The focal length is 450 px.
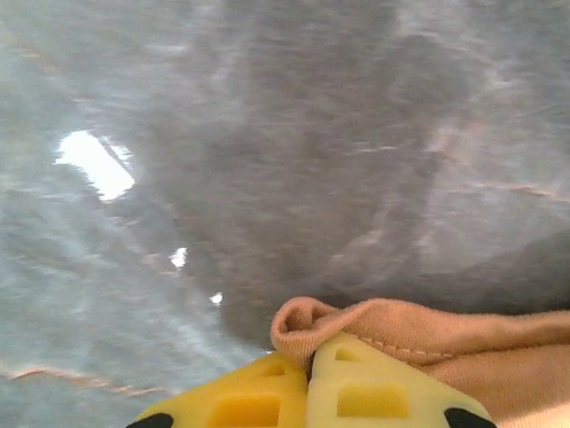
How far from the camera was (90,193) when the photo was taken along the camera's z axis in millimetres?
89

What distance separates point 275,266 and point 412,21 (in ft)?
0.174

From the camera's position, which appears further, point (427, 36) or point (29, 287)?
point (29, 287)

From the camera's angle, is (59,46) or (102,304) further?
(102,304)

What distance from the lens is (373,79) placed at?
3.07 inches

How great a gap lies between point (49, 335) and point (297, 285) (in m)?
0.057

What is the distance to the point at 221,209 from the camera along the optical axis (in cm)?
8.9

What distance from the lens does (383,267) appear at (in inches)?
3.64

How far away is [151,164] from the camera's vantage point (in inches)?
3.39

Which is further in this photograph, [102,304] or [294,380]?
[102,304]

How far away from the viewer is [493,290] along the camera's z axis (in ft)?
0.307

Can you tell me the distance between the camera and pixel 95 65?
0.261 feet

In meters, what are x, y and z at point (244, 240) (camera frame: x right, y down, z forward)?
(-0.008, 0.005, 0.091)

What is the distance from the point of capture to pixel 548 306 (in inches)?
3.71

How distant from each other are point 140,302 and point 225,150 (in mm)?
39

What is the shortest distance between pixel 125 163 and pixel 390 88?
5.1cm

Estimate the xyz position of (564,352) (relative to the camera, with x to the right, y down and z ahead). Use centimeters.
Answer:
(5.7, 2.8, 9.0)

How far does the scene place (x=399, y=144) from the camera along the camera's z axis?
82mm

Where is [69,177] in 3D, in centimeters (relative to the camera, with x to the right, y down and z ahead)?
(-4.1, -0.7, 8.8)

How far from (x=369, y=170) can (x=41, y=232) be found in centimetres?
6.7
